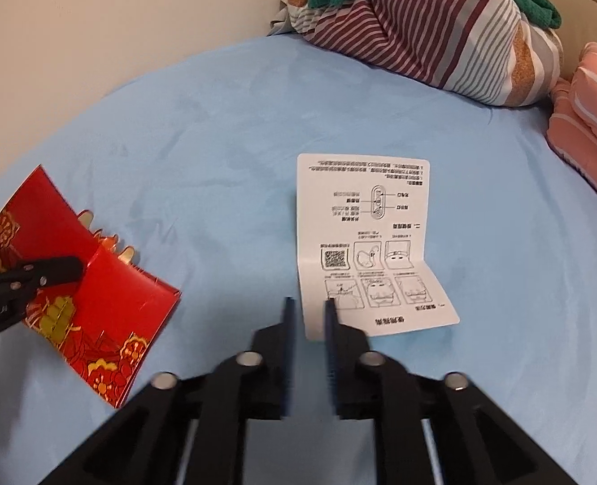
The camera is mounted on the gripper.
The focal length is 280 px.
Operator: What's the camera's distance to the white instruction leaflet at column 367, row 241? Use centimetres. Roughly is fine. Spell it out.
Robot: seventeen centimetres
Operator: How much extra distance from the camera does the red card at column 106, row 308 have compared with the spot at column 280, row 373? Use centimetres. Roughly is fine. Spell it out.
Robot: seven centimetres
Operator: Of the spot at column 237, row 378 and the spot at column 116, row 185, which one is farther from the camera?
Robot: the spot at column 116, row 185
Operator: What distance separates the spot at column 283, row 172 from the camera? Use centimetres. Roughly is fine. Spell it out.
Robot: twenty-two centimetres
